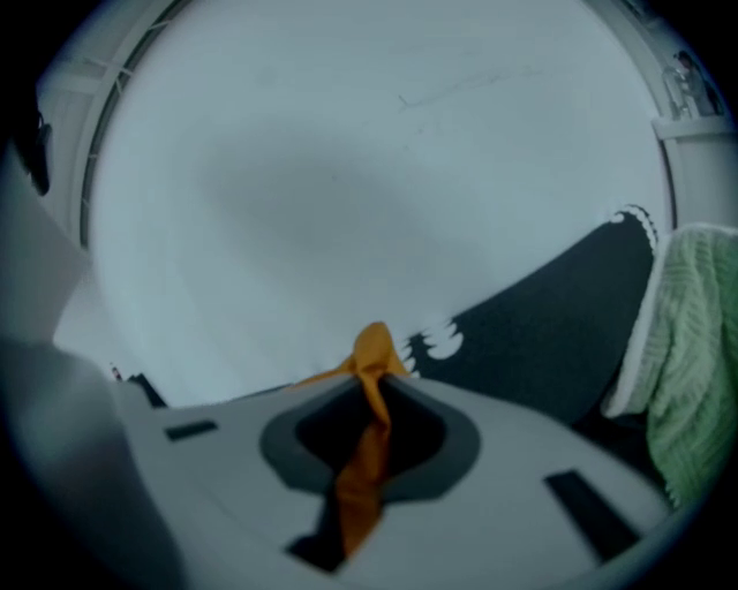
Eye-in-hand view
The surface at 458,279 vs the surface at 340,325, which is nearer the lens? The surface at 458,279.
Work out how far the surface at 355,159 is from the camera's viewpoint. About 0.188 m.
Tell me the distance from the viewpoint to the surface at 482,273. About 0.214 m.
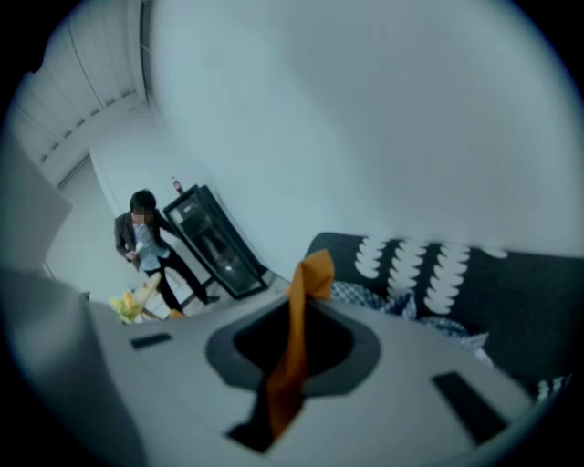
The surface at 372,184 vs the surface at 202,232, which is nearer the lens? The surface at 372,184.
Work out how far the surface at 254,268 is from the camera's viewpoint. About 1.084 m.
Tell me the distance from the viewpoint to the surface at 307,161. About 0.261 m.
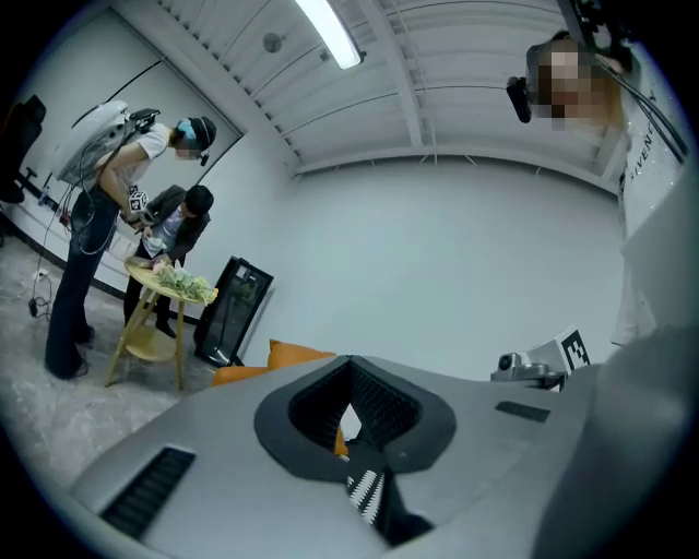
The surface at 439,249 vs the surface at 257,205, which is nearer the lens? The surface at 439,249.
Work out how far the surface at 222,262 is from the camera's viewpoint. About 1.816 m.
Tell me the distance from the viewpoint to the surface at 403,164. About 1.560 m.
